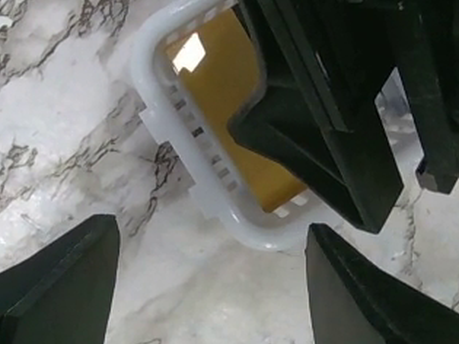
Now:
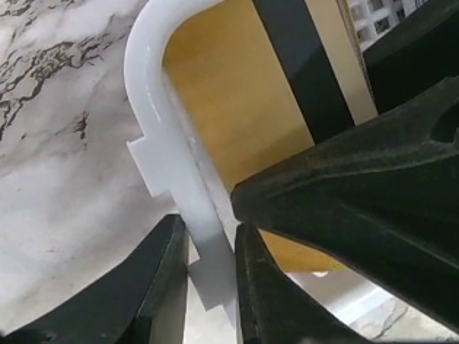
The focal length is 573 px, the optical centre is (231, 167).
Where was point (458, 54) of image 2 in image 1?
moved
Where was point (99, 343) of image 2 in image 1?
on the gripper
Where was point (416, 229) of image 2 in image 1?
moved
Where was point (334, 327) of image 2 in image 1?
on the gripper
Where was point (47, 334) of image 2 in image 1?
on the gripper
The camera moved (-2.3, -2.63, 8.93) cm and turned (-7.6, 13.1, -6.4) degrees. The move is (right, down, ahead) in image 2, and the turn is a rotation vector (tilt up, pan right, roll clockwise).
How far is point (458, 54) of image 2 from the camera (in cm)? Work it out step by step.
Match in image 1: it moved, so can't triangulate
Depth ≈ 12.9 cm
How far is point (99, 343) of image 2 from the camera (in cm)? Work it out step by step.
Match in image 1: it moves with the camera, so can't triangulate
Depth ≈ 7.2 cm
